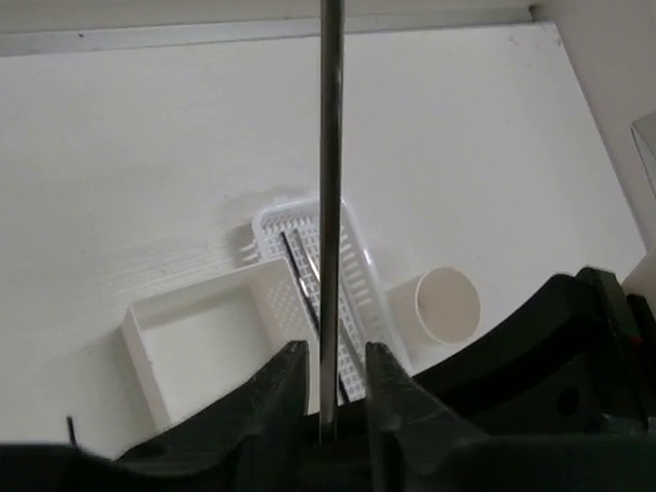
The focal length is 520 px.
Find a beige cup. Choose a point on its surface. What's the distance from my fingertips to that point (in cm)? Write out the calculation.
Where the fingertips would meet: pixel (331, 352), depth ≈ 14.9 cm
Beige cup: pixel (436, 308), depth ≈ 55.9 cm
Ahead = object depth − fingertip depth = 55.9 − 14.9 = 41.0 cm
Right of the fingertips ≈ 9.5 cm
Down from the fingertips ≈ -0.2 cm
Total distance = √(ahead² + right² + down²) = √(41.0² + 9.5² + (-0.2)²) = 42.1 cm
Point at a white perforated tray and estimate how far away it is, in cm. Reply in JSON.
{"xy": [365, 313], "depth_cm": 52.0}
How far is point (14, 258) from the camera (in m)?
0.41
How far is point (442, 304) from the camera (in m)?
0.55
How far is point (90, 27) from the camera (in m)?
0.50
